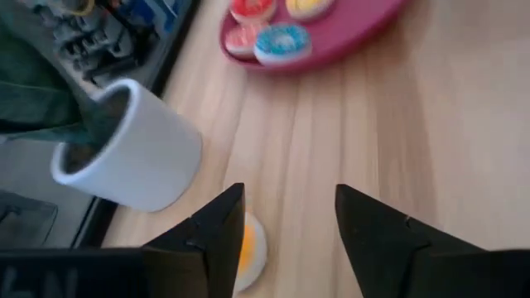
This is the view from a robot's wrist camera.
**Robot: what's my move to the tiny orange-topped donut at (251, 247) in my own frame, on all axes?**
left: 2.0 cm, down: 5.1 cm, forward: 3.3 cm

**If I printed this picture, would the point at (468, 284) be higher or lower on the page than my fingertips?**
lower

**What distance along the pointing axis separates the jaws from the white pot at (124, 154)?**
approx. 8.1 cm

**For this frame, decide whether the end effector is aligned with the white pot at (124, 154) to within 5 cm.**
no

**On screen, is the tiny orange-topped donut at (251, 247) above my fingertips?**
no

